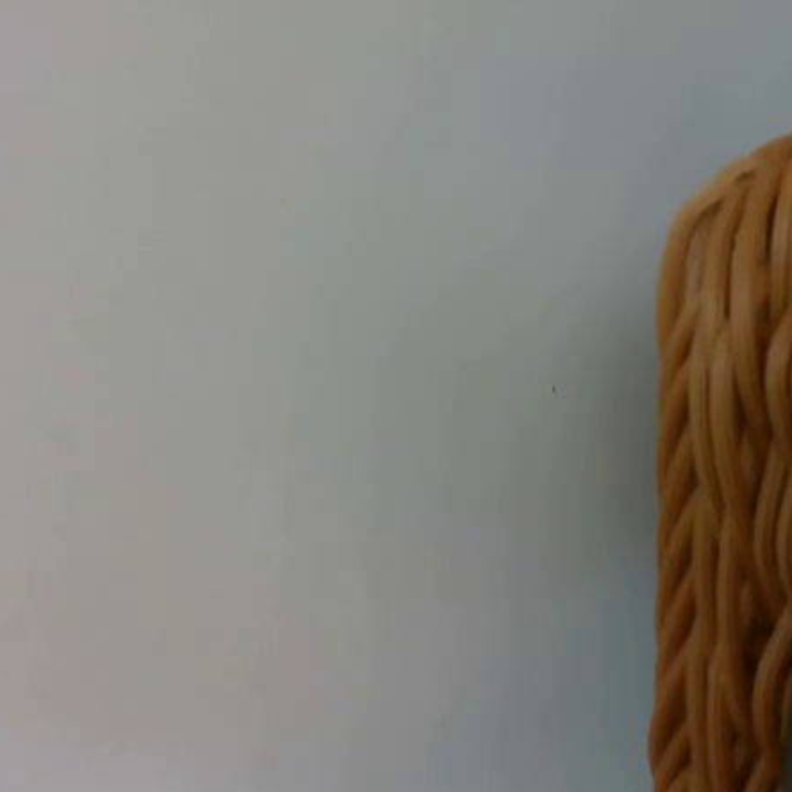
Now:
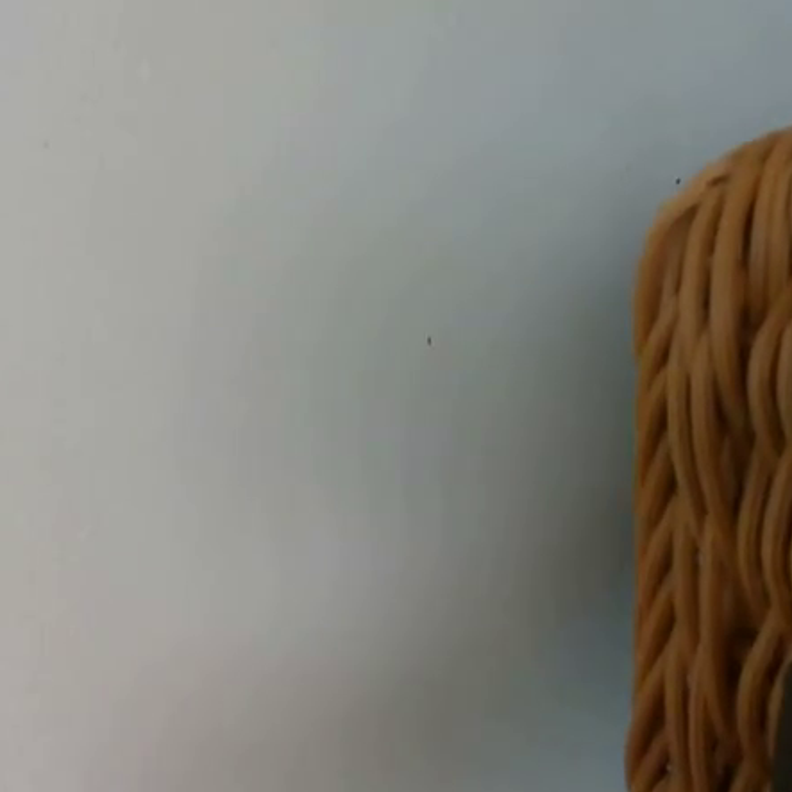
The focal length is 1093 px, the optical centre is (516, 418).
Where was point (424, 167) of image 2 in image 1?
[571, 223]
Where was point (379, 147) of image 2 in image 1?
[536, 204]
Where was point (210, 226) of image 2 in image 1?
[395, 254]
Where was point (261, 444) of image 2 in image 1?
[414, 433]
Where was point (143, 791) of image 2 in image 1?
[289, 703]
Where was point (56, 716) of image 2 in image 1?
[232, 626]
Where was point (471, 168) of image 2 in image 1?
[609, 228]
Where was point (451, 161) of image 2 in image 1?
[593, 220]
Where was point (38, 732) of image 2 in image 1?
[217, 636]
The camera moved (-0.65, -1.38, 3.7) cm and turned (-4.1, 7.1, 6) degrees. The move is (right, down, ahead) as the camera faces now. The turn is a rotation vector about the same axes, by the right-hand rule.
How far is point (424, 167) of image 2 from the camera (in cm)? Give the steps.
In image 1: (571, 223)
Lens distortion: small
Corrected for the turn = (571, 223) rotated by (4.1, -7.1, -6) degrees = (410, 143)
Disparity in y = 143 - 167 = -24 px
Pixels from centre = 143 - 418 = -275 px
Depth = (focal length * move down - pixels from centre * move ahead) / disparity = (1093 * (-1.38) - (-275) * 3.7) / (-24) = (-1508.34 - (-1017.5)) / (-24) = -490.84 / (-24) = 20.5 cm
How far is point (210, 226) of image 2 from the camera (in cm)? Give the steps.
In image 1: (395, 254)
Lens distortion: small
Corrected for the turn = (395, 254) rotated by (4.1, -7.1, -6) degrees = (231, 190)
Disparity in y = 190 - 226 = -36 px
Pixels from centre = 190 - 418 = -228 px
Depth = (focal length * move down - pixels from centre * move ahead) / disparity = (1093 * (-1.38) - (-228) * 3.7) / (-36) = (-1508.34 - (-843.6)) / (-36) = -664.74 / (-36) = 18.5 cm
